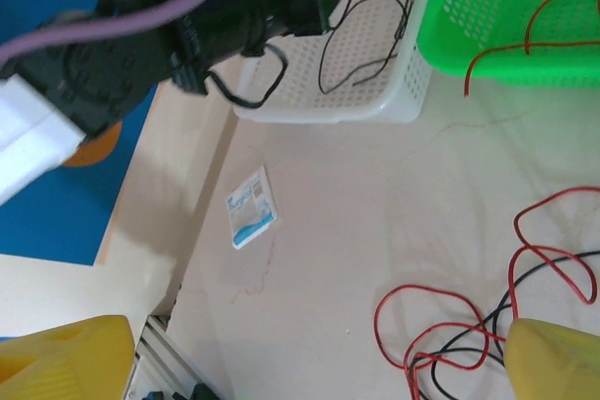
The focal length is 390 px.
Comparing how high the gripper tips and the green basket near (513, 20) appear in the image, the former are lower.
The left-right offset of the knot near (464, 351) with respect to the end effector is 13 centimetres right.
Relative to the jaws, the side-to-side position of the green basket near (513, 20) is 19 centimetres right.
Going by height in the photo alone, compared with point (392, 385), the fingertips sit higher.
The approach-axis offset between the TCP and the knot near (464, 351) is 18 centimetres.
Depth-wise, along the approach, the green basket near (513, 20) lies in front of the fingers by 36 centimetres.
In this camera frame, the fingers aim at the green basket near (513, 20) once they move up.
